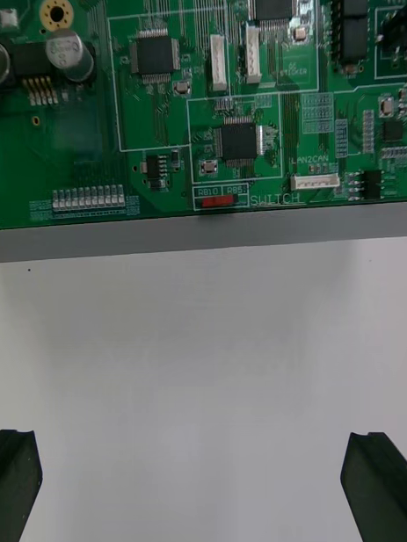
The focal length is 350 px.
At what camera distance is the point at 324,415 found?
268 mm

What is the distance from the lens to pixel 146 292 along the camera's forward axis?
0.257 metres

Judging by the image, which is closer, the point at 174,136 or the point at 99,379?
the point at 174,136

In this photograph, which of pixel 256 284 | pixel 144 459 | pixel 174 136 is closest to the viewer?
pixel 174 136

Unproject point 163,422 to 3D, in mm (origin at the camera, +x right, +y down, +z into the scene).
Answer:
(-31, 121, 271)

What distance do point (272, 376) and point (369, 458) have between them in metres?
0.182

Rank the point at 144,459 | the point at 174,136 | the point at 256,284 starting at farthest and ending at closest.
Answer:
the point at 144,459, the point at 256,284, the point at 174,136

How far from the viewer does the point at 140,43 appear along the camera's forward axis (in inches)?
3.73

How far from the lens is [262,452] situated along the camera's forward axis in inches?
10.74

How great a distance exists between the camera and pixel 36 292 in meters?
0.258

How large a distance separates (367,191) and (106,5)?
8.9 cm

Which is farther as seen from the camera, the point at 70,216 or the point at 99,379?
the point at 99,379

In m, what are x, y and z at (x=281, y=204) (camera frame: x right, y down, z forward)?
(0.023, -0.019, 0.102)

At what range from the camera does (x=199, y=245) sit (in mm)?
104

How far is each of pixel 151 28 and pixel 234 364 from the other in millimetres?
222

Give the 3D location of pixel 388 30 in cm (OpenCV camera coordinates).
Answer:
(4.9, -6.4, 9.3)

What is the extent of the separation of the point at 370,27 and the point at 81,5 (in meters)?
0.079

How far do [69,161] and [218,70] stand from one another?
0.161ft

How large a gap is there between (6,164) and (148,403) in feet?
0.712

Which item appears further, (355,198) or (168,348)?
(168,348)

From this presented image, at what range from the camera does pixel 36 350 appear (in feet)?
0.865

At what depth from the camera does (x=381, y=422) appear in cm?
26.7

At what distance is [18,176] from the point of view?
0.101 m
